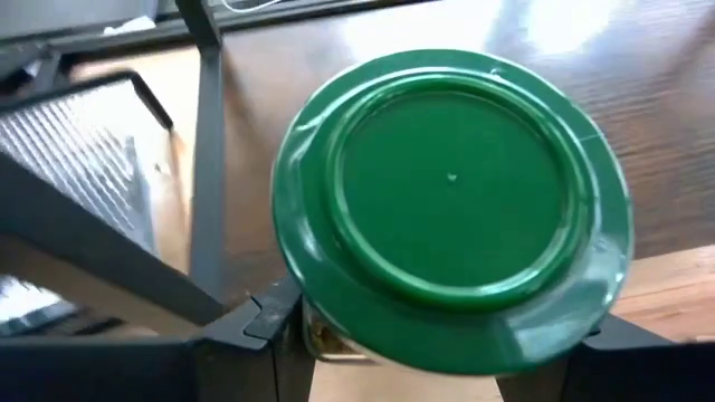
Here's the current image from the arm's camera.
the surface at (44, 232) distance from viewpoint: 7.8 centimetres
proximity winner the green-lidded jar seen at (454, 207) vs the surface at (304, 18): The green-lidded jar seen at (454, 207)
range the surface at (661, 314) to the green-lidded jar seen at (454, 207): 28.0 centimetres
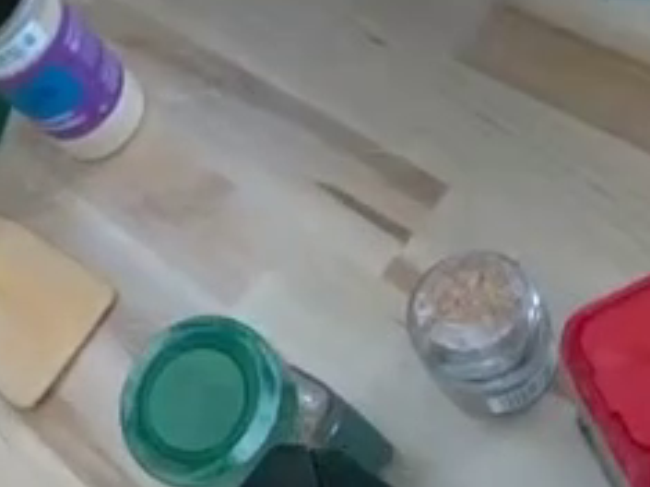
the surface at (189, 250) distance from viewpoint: 37.1 centimetres
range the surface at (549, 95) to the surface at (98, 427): 21.5 centimetres
